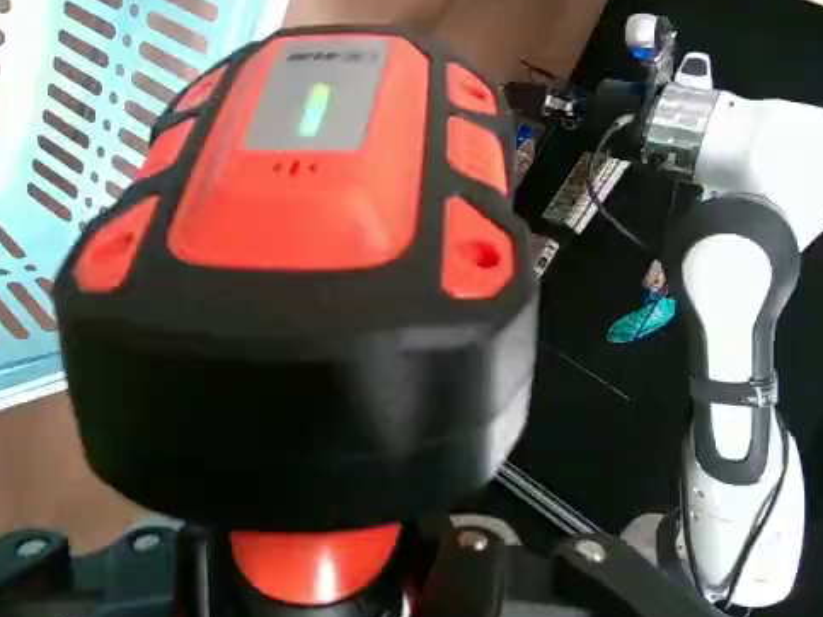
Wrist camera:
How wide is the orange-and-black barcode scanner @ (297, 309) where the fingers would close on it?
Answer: ~5.6 centimeters
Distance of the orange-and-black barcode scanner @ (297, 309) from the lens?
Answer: ~7.2 centimeters
